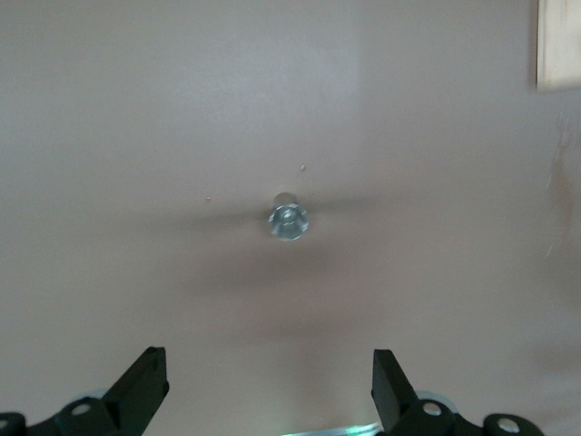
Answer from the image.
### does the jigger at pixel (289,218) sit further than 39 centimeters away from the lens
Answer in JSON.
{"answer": true}

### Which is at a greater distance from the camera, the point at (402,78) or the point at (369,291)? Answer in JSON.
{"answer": "point at (369,291)"}

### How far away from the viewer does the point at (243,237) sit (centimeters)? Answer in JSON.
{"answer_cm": 57.6}

